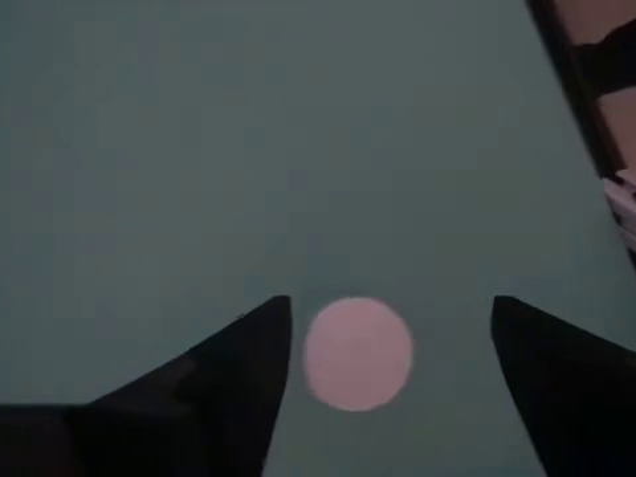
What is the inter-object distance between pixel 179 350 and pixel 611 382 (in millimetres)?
135

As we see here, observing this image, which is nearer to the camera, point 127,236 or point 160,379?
point 160,379

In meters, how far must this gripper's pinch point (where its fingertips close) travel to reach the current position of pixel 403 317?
0.059

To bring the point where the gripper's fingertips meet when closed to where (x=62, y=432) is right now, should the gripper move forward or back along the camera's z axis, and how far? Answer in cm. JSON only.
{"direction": "back", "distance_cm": 7.0}

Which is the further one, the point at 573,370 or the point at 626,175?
the point at 626,175

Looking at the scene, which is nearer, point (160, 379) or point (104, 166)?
point (160, 379)

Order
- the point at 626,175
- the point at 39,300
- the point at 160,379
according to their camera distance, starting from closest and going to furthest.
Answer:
1. the point at 160,379
2. the point at 39,300
3. the point at 626,175

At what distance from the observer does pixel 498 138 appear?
0.176 m

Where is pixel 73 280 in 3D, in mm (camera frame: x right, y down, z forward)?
(-85, 15, 156)

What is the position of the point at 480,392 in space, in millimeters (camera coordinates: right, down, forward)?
(64, 61, 164)

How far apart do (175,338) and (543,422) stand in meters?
0.122

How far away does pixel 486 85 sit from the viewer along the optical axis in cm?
17.8

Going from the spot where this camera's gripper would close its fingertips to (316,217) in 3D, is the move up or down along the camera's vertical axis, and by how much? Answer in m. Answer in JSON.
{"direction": "up", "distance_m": 0.028}

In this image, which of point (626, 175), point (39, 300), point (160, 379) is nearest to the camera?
point (160, 379)

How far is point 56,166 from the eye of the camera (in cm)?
16.0

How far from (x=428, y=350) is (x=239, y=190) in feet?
0.312

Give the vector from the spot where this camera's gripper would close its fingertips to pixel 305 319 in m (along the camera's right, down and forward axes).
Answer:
(-0.024, 0.010, 0.053)

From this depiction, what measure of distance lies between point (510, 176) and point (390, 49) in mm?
73

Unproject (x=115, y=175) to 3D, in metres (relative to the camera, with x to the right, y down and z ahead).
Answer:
(-0.073, -0.023, 0.161)

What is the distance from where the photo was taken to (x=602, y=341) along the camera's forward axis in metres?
0.074

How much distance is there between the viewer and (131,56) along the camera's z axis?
166 mm

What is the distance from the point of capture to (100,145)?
16.2 centimetres

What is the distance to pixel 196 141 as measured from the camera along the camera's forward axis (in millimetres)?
165

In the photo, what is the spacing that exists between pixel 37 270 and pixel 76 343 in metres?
0.029

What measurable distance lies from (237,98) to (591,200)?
0.155 metres

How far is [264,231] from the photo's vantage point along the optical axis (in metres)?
0.164

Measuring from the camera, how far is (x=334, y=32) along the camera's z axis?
0.174m
